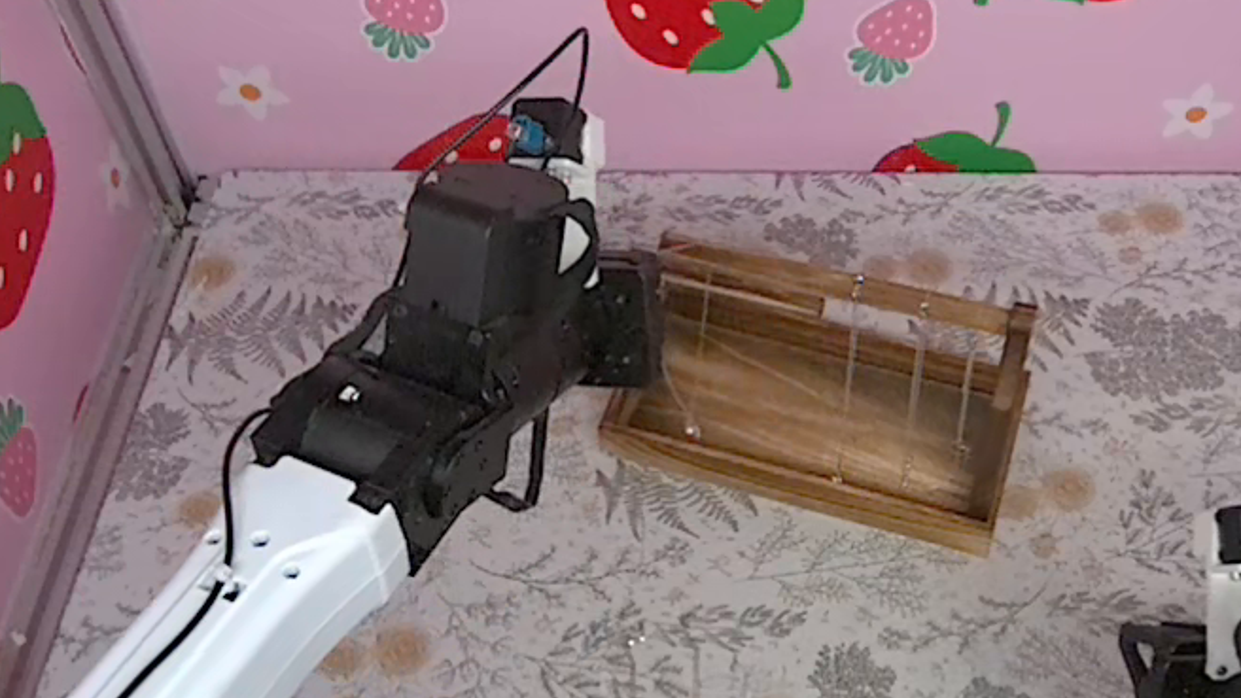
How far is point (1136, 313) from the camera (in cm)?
115.5
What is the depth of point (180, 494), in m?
1.042
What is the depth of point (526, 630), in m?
0.966
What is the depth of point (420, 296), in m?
0.578
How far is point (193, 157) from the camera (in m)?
1.253
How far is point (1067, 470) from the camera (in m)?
1.048
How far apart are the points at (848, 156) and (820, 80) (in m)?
0.086
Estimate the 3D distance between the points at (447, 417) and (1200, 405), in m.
0.717
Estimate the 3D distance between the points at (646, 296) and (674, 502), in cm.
37.7
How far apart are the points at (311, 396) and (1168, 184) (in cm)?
89.1
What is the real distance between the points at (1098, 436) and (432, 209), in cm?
65.5
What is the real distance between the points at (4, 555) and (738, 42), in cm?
69.3
